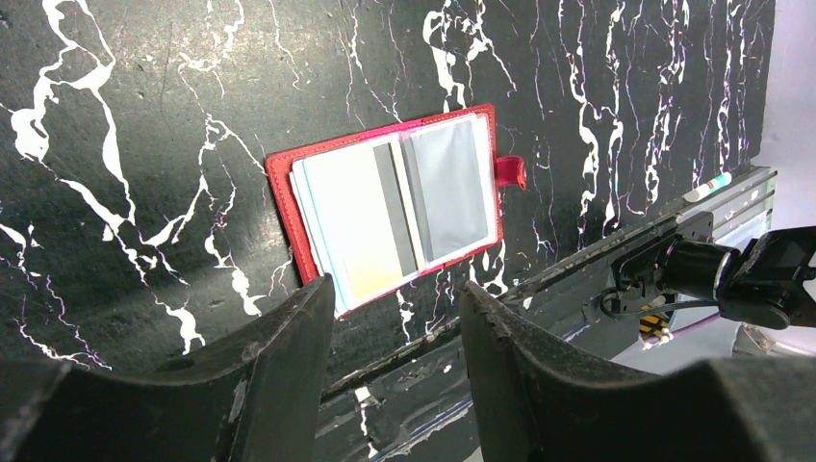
**Is the red cover @ column 508, row 166 placed to the right of the hand?
A) Yes B) No**
A) Yes

**How should the red cover @ column 508, row 166 be displaced, using the camera's left/right, up/down and forward/back directions, so that it sits where the wallet @ column 386, row 192 is?
A) 3.4in left; 0.9in up; 1.7in back B) 3.4in left; 0.9in down; 1.7in back C) 3.4in right; 0.9in down; 1.7in back D) 3.4in right; 0.9in up; 1.7in back**
B) 3.4in left; 0.9in down; 1.7in back

